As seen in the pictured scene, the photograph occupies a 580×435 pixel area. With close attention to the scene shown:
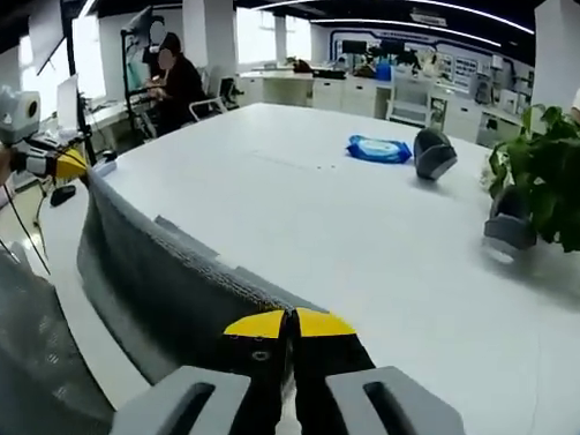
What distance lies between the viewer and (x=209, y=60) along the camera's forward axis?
344.7cm

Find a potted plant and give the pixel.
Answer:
[564,181]

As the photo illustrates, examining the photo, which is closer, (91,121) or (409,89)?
(91,121)

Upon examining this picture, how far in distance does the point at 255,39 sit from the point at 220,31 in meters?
1.512

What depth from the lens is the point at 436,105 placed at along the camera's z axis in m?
2.054

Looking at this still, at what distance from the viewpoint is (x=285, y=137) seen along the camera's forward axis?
74.5 cm

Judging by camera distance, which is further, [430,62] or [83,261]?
[430,62]

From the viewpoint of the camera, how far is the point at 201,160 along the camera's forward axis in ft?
2.047

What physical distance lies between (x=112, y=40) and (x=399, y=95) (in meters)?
4.805

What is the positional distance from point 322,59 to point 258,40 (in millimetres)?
2220

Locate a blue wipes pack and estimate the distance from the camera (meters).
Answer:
(377, 149), 0.605 meters

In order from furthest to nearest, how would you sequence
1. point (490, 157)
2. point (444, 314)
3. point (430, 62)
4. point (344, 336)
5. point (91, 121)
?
point (430, 62), point (91, 121), point (490, 157), point (444, 314), point (344, 336)

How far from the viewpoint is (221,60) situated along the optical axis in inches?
144.28

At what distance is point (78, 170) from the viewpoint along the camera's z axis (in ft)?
0.750

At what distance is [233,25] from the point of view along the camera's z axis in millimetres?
3487

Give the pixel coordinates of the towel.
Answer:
(165, 278)

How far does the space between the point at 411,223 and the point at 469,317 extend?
20.3 cm

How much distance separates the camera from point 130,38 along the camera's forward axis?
1.249m

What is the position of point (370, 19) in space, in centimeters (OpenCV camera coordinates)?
(225.4, -528.0, 467.0)

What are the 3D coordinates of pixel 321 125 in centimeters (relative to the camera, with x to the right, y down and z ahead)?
(11.8, -34.3, 86.0)

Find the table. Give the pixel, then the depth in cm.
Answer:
[362, 233], 37.9 cm
